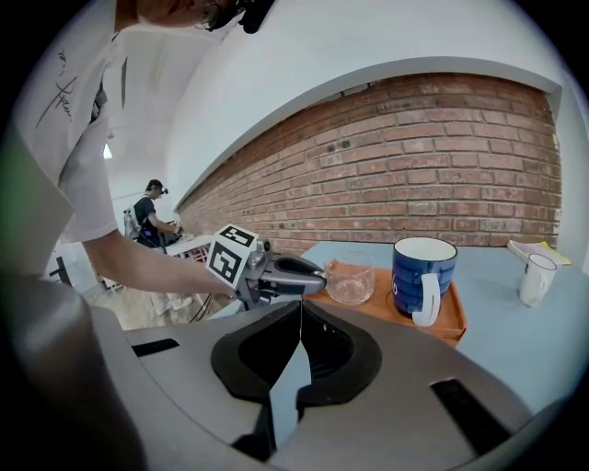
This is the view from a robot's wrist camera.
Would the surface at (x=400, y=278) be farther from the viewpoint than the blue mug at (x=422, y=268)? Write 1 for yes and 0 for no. 1
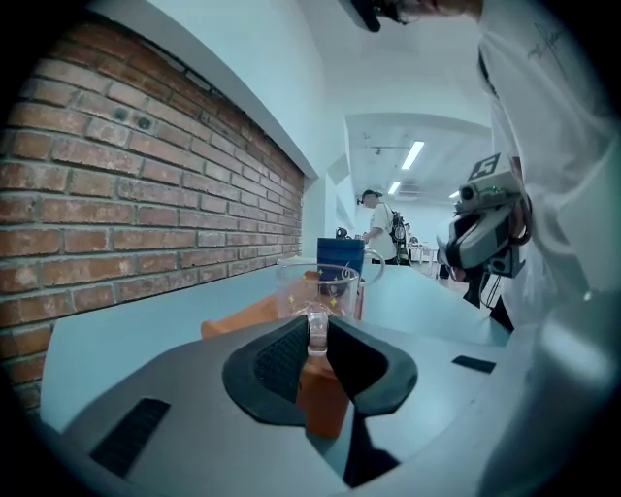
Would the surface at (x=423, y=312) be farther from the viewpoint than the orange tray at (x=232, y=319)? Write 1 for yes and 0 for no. 1
